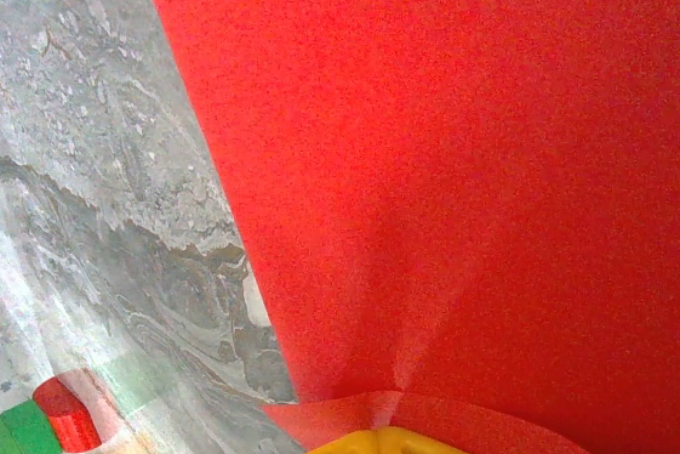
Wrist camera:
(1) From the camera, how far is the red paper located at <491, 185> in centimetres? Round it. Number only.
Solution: 6
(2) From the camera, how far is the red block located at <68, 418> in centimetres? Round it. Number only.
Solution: 31
